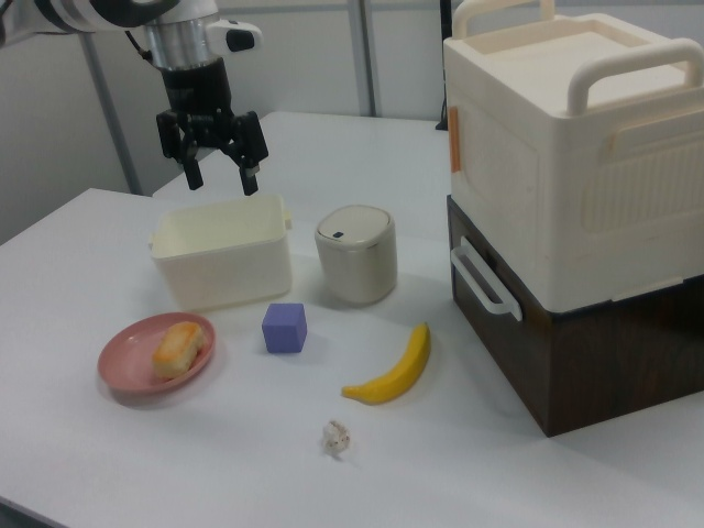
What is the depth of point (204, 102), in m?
0.786
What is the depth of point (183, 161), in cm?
86.9
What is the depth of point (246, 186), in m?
0.840
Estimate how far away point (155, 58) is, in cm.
76.8
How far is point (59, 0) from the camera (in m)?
0.667
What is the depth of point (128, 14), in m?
0.668
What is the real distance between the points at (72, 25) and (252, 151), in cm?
23.3
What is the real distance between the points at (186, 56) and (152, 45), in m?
0.043
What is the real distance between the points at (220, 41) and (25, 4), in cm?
20.2
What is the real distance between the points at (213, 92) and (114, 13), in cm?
15.3
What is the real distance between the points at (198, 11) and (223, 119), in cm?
12.4
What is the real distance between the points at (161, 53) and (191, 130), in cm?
10.2
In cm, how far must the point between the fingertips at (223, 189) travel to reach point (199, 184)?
4.3
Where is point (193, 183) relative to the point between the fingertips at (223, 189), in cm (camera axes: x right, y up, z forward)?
-4.3, 1.0, 1.0
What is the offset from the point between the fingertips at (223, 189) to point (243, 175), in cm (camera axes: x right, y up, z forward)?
3.3, 1.3, -4.4
